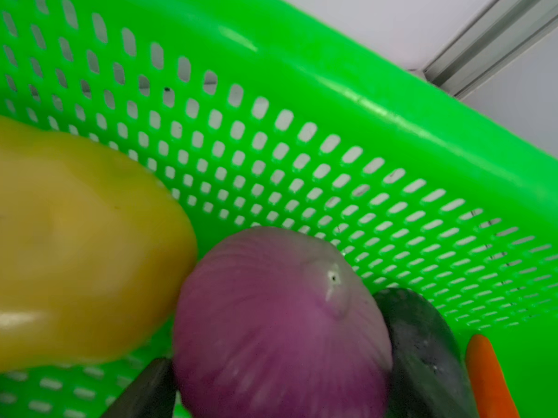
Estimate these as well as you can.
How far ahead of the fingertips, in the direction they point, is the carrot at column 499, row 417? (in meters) That'd be 0.021 m.
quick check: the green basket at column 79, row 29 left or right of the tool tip Left for the green basket at column 79, row 29.
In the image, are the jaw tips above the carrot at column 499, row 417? Yes.
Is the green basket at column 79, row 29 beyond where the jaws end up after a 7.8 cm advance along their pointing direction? No.
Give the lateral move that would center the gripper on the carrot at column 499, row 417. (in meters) Roughly 0.101 m right.
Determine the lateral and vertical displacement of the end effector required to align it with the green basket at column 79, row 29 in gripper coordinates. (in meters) You'd move 0.052 m left and 0.087 m up.
